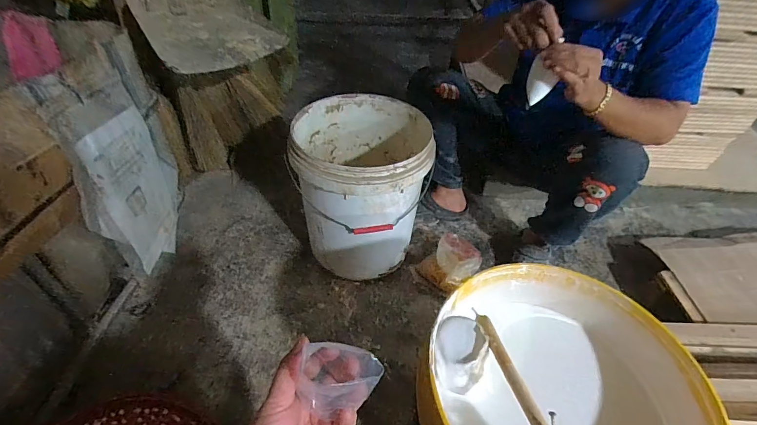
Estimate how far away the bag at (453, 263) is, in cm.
95.8
